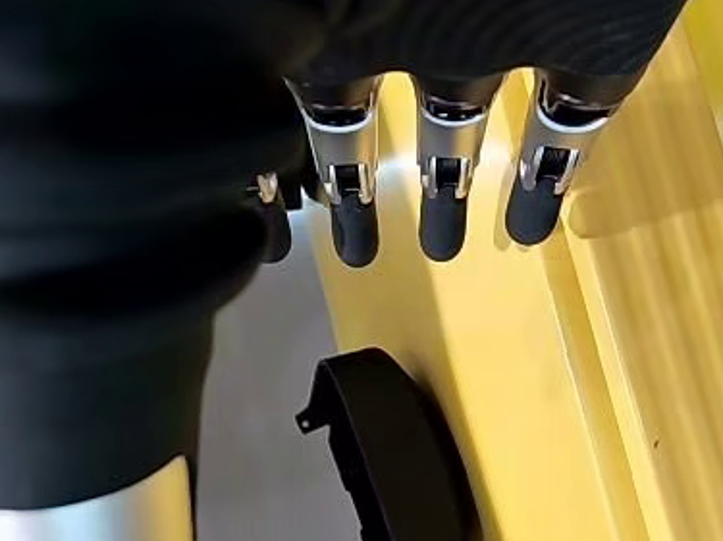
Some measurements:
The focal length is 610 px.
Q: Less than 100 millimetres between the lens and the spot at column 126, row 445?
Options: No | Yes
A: Yes
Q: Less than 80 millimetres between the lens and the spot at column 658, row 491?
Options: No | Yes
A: No
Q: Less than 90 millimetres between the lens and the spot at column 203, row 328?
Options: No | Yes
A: Yes
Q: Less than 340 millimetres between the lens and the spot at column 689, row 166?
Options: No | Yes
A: Yes
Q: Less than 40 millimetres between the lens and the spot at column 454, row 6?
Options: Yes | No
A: No
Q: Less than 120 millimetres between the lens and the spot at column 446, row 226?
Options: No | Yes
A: No
